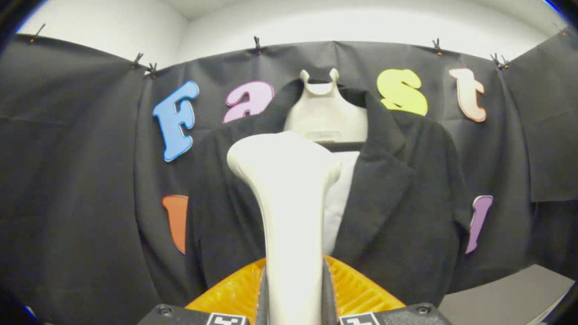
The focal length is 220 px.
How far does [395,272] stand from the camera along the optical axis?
215 mm

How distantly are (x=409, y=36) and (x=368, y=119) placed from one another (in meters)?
0.882

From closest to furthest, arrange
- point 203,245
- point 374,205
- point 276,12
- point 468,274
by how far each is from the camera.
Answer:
point 374,205
point 203,245
point 468,274
point 276,12

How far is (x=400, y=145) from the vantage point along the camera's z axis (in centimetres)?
25.8

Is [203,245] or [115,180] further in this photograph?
[115,180]

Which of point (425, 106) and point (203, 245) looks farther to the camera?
point (425, 106)

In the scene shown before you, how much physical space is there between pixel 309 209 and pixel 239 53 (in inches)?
38.21

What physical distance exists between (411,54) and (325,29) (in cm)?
40.3

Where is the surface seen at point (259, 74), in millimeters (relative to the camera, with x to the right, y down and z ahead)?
(-121, -409, 824)

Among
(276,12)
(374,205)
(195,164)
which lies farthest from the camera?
(276,12)

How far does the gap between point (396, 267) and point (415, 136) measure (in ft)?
0.667

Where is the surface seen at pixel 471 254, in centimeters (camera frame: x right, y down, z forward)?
(78.0, 44.4, 60.4)

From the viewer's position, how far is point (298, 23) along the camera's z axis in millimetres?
854

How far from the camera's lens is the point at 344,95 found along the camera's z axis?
32.1cm

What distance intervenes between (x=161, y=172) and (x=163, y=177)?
0.029 m

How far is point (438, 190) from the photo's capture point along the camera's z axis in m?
0.237

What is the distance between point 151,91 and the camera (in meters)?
0.875

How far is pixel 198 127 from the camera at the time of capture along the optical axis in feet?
2.658

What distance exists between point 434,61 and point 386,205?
2.948 feet

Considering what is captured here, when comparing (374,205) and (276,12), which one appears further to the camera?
(276,12)

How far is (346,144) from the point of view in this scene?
0.285m

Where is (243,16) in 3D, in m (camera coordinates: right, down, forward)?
(-0.288, -1.019, 1.022)

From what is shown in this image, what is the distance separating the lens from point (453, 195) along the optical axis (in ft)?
0.769
